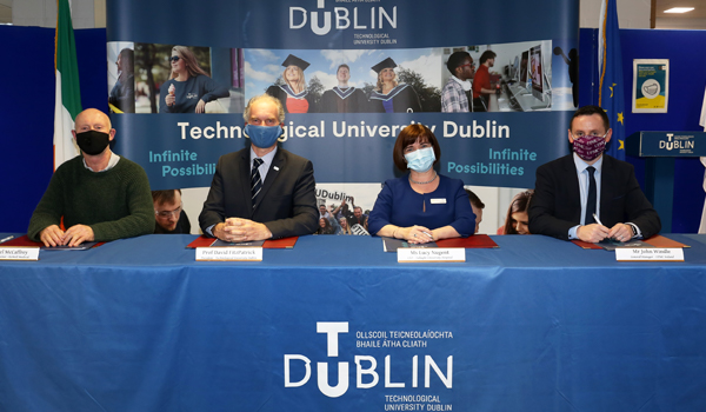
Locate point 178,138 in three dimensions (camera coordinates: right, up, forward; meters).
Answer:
(-1.28, 0.49, 3.55)

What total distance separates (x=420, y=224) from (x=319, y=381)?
37.8 inches

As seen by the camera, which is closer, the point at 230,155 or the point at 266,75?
the point at 230,155

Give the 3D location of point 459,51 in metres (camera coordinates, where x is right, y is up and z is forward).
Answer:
(0.78, 1.14, 3.56)

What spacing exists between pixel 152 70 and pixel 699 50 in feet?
14.3

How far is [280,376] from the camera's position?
4.95 feet

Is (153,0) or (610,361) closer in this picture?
(610,361)

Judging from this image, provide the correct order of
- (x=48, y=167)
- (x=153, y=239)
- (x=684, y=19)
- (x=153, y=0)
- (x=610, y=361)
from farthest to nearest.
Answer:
1. (x=684, y=19)
2. (x=48, y=167)
3. (x=153, y=0)
4. (x=153, y=239)
5. (x=610, y=361)

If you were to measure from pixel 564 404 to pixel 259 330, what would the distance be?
96 cm

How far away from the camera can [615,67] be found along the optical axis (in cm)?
353

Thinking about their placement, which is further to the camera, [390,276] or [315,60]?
[315,60]

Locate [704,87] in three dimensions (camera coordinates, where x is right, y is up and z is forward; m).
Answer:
(2.96, 1.00, 4.09)

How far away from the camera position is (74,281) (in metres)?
1.51

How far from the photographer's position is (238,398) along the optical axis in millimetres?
1508

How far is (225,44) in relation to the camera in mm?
3555

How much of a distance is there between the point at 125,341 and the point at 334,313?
656 millimetres

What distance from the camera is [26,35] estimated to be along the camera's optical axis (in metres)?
3.94

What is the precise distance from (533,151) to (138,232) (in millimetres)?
2712

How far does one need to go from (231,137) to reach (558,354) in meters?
2.83

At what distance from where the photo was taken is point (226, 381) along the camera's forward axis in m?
1.51

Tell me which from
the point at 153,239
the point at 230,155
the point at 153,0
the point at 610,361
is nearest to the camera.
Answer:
the point at 610,361

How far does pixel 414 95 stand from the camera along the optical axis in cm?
364

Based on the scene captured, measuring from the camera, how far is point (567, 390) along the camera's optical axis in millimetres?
1479
